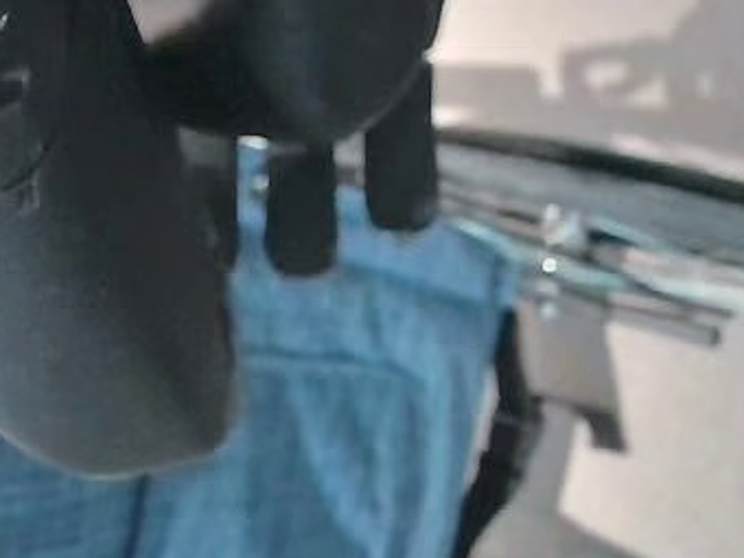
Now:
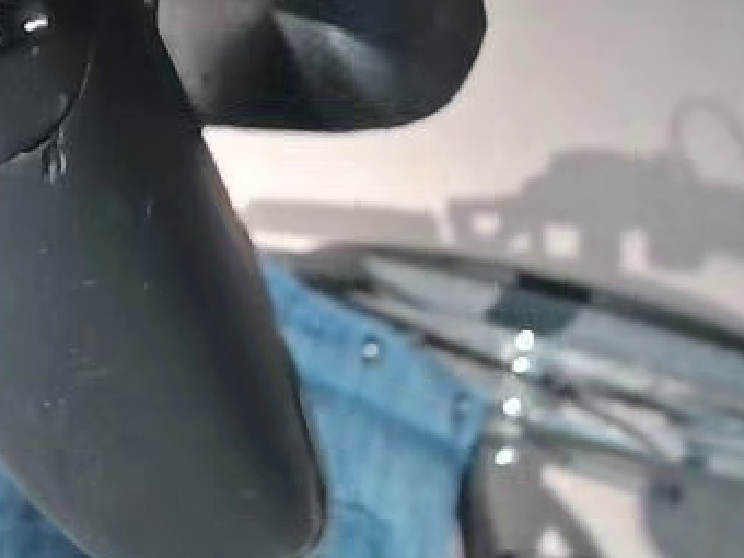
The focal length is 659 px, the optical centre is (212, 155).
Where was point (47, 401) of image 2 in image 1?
moved
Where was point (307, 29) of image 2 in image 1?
moved
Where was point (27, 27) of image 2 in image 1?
moved
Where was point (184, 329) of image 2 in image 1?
on the gripper
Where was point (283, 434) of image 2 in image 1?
on the gripper
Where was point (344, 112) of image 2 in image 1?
on the gripper
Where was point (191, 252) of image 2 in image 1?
on the gripper
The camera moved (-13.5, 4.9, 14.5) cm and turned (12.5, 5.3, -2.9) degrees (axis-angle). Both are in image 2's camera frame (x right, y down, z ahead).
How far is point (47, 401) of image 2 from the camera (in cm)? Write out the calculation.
Match in image 1: it moved, so can't triangulate
Depth by eye: about 8.2 cm
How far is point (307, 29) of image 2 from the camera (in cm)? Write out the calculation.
Match in image 1: it moved, so can't triangulate
Depth by eye: about 8.5 cm
